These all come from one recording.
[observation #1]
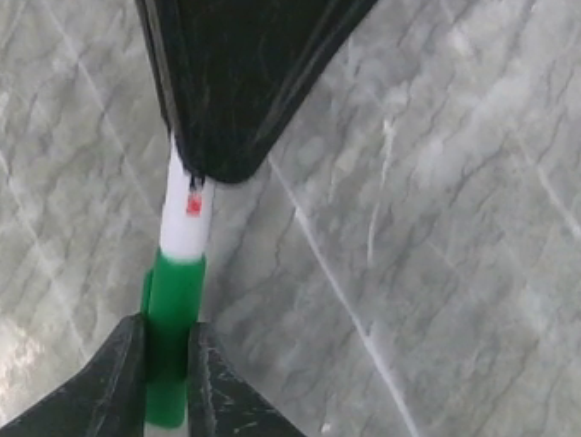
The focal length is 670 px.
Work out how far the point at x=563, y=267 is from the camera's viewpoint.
~220 mm
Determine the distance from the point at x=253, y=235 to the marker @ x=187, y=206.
~73 mm
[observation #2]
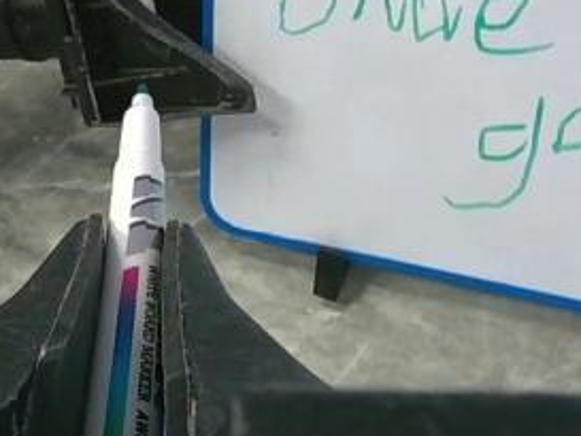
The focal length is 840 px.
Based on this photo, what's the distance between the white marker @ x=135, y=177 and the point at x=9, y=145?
~428 mm
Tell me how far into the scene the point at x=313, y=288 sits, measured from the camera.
~467 mm
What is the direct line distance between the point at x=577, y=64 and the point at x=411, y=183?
~93 mm
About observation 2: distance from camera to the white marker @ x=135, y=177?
~152 mm
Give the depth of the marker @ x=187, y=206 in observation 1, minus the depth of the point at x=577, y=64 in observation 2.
-242 mm
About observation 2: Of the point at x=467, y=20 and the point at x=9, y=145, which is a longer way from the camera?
the point at x=9, y=145
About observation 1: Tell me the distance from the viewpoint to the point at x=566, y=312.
~218 mm
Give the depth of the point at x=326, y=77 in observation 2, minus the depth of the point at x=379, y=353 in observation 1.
207 mm
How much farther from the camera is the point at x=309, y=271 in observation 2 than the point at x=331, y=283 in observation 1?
266 mm
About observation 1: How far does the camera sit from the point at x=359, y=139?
~215 mm
